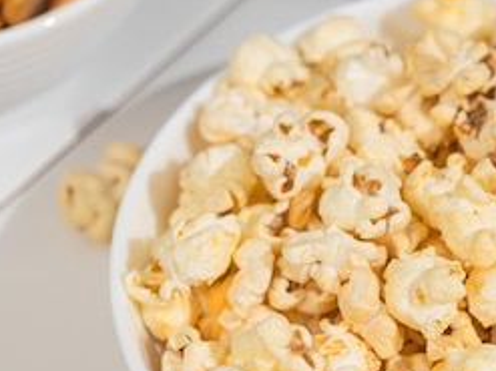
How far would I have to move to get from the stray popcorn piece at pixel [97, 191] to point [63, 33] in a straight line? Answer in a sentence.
Measured in 3D, the distance from the stray popcorn piece at pixel [97, 191] to point [63, 33] is 4.7 centimeters.
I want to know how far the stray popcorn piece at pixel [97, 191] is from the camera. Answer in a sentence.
The estimated depth of the stray popcorn piece at pixel [97, 191] from the camera is 69.0 centimeters.
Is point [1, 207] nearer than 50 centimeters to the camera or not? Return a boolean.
false
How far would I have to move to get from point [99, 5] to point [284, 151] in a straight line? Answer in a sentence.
Point [284, 151] lies at a distance from point [99, 5] of about 9.8 centimeters.
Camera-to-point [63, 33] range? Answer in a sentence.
The estimated depth of point [63, 33] from the camera is 68.4 centimeters.
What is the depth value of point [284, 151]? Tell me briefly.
Point [284, 151] is at a depth of 62.1 centimeters.
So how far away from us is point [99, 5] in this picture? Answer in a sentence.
Relative to the camera, point [99, 5] sits at a depth of 68.6 centimeters.
